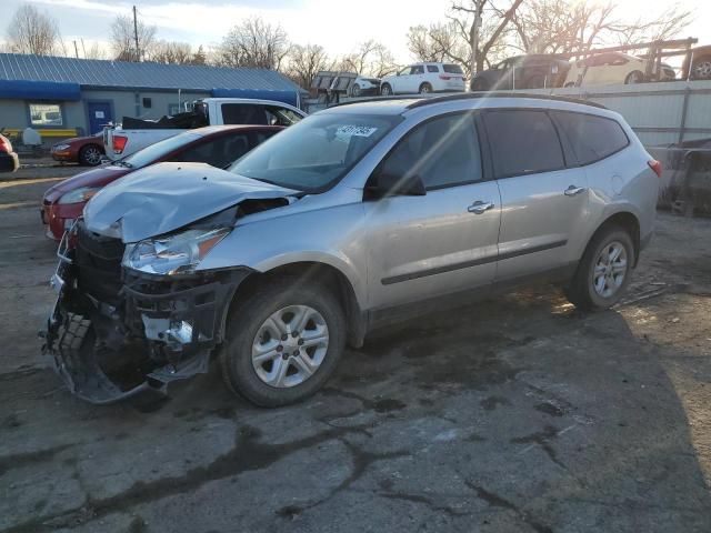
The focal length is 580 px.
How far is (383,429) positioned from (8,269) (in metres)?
5.46

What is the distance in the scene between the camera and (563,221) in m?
4.69

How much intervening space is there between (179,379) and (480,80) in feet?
67.0

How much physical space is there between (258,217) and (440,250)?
1.33 m

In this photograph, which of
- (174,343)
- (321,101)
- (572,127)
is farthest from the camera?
(321,101)

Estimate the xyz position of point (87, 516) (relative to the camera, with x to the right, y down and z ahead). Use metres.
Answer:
(-1.20, 1.12, 2.59)

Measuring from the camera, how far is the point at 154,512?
261 cm

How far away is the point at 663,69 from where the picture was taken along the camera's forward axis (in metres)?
18.1

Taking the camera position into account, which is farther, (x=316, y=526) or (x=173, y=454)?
(x=173, y=454)

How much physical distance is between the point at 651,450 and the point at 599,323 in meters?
2.07

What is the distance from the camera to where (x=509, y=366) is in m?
4.18

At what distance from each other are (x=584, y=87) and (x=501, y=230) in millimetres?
15360

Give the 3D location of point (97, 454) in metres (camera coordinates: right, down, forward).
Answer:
(-1.37, 1.00, 3.07)

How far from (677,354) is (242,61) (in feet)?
223

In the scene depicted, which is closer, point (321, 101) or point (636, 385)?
point (636, 385)

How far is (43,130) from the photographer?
30422mm

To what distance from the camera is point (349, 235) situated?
356cm

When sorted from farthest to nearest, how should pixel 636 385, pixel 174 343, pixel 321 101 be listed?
pixel 321 101
pixel 636 385
pixel 174 343

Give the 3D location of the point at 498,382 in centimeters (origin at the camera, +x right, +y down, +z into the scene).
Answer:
(97, 79, 392)

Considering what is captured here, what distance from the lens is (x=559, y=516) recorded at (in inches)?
102

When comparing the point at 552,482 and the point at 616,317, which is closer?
the point at 552,482

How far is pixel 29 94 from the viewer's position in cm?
2925

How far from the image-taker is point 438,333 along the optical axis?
15.8 ft
